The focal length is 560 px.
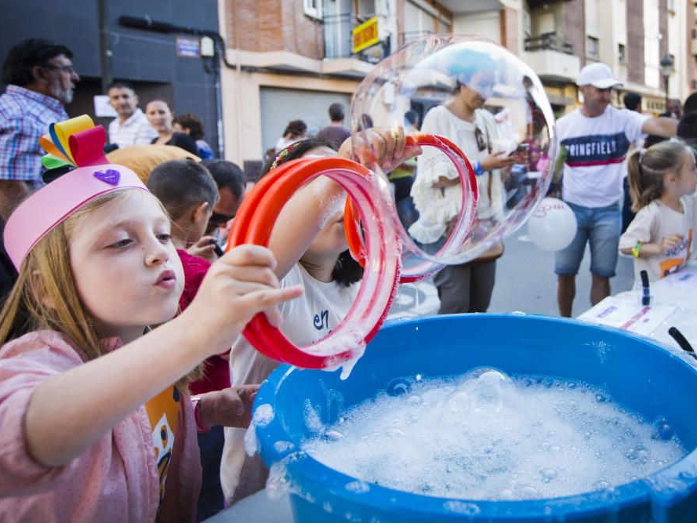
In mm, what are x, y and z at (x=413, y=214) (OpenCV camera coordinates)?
(180, -130, 1553)

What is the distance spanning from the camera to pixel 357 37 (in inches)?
471

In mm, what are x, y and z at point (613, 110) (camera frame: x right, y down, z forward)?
(1826, -1037, 3855)

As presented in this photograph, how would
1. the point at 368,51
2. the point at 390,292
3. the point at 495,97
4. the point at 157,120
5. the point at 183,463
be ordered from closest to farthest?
the point at 390,292, the point at 183,463, the point at 495,97, the point at 157,120, the point at 368,51

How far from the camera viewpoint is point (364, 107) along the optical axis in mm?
1222

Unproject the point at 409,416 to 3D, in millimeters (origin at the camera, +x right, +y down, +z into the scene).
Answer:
(134, 340, 1233)

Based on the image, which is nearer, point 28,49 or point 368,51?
point 28,49

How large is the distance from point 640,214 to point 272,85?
9.55 metres

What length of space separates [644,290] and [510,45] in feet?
58.8

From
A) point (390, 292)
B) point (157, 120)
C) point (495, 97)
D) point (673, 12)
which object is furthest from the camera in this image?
point (673, 12)

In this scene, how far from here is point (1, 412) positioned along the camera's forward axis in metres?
0.72

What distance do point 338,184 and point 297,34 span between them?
11.6 m

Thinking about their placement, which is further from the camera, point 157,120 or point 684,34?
point 684,34

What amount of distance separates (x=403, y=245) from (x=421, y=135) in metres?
0.32

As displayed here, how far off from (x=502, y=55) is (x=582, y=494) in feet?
3.63

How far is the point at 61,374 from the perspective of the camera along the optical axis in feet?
2.46

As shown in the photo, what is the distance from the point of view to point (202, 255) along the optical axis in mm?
2208

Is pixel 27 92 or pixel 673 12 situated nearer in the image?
pixel 27 92

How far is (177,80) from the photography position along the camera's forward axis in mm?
9764

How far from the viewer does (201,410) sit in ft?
4.42

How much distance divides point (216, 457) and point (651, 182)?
2759mm

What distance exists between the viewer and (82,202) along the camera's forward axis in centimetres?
99

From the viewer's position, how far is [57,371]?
0.89m
